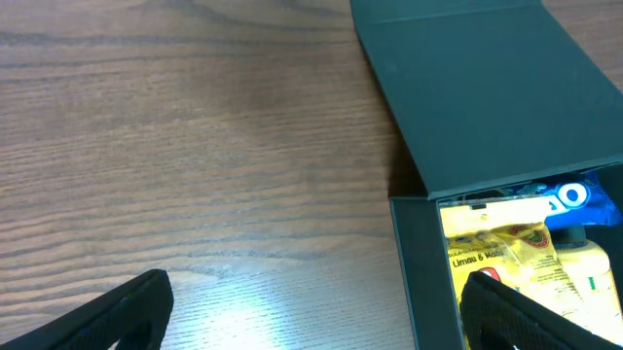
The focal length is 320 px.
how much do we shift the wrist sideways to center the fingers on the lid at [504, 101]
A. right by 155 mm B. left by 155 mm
A
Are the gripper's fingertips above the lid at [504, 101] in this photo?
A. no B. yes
A
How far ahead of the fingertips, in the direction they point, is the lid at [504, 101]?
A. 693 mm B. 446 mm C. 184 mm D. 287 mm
C
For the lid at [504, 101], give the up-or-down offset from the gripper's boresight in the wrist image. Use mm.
up by 14 mm
